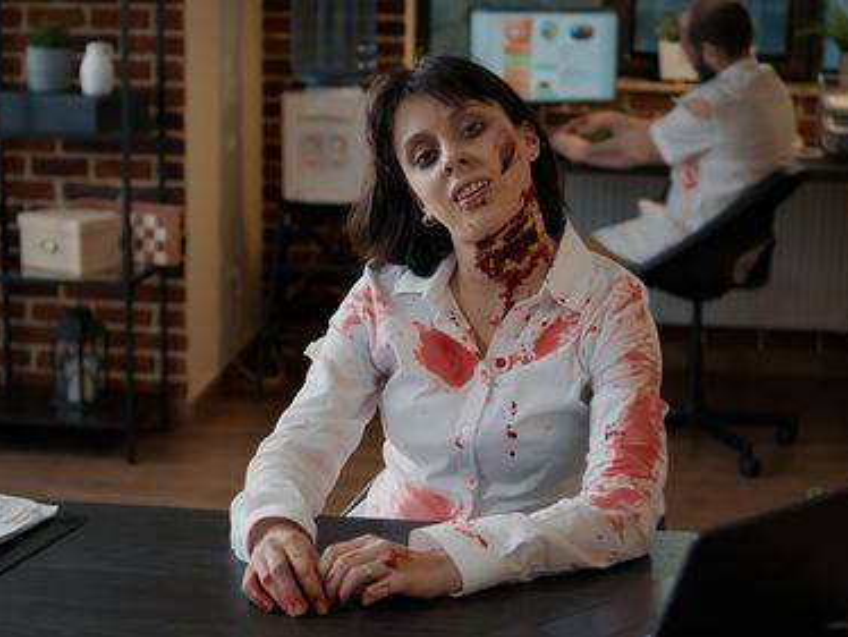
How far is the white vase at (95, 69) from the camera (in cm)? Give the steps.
Edge pixels: (95, 41), (97, 97)
True size ≈ 15.6 cm
Size in pixels = √((97 - 95)² + (97 - 41)²) = 56 px
Focal length ≈ 1570 px
Distance = focal length · true size / size in pixels = 1570 · 15.6 / 56 = 437.4 cm
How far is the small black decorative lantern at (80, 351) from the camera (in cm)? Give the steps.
Edge pixels: (79, 306), (79, 408)
True size ≈ 29.5 cm
Size in pixels = 408 - 306 = 102 px
Distance = focal length · true size / size in pixels = 1570 · 29.5 / 102 = 454.1 cm
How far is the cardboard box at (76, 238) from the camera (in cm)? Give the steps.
Edge pixels: (19, 242), (121, 242)
True size ≈ 28.8 cm
Size in pixels = 121 - 19 = 102 px
Distance = focal length · true size / size in pixels = 1570 · 28.8 / 102 = 443.3 cm
